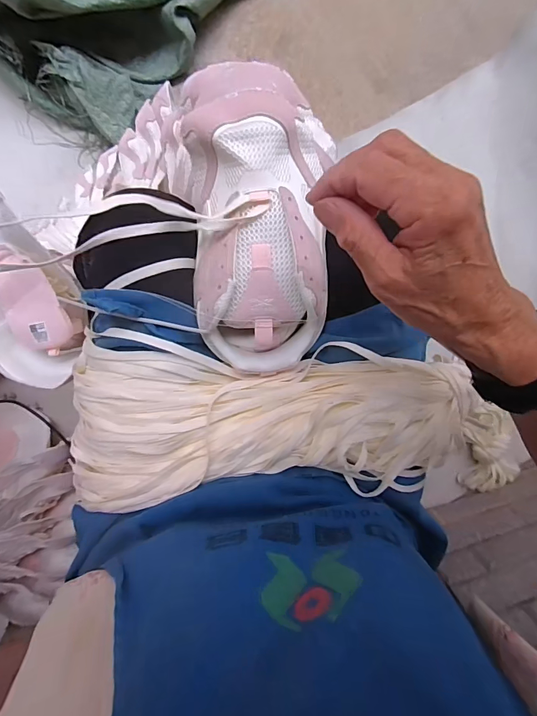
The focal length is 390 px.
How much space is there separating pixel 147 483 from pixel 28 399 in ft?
1.840

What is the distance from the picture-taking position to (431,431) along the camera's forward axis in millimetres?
364

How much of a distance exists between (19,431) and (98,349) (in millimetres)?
558

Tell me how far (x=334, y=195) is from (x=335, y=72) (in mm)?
723

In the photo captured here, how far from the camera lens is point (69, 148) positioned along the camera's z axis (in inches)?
28.16

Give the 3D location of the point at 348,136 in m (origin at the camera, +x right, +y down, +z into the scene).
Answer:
(0.154, -0.427, 0.756)

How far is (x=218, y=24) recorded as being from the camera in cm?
72.6

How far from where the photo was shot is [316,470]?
14.58 inches

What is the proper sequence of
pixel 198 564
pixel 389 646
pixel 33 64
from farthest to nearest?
pixel 33 64 > pixel 198 564 > pixel 389 646

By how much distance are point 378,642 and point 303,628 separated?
0.138ft

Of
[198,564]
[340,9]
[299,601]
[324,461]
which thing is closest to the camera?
[299,601]

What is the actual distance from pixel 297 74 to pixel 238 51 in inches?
4.63

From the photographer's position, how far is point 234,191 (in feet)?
1.034

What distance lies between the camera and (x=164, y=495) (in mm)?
362

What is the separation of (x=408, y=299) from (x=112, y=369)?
0.262m

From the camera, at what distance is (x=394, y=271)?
200mm

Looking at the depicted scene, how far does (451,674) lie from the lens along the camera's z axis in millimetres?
195

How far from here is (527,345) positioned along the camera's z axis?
0.675ft

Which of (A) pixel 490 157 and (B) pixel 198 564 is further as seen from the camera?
(A) pixel 490 157

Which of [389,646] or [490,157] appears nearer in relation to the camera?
[389,646]

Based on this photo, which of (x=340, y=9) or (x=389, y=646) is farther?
(x=340, y=9)

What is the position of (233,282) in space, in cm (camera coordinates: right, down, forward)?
(-2.9, -6.2, 32.2)

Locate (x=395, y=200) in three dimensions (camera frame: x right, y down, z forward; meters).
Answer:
(0.060, -0.074, 0.184)
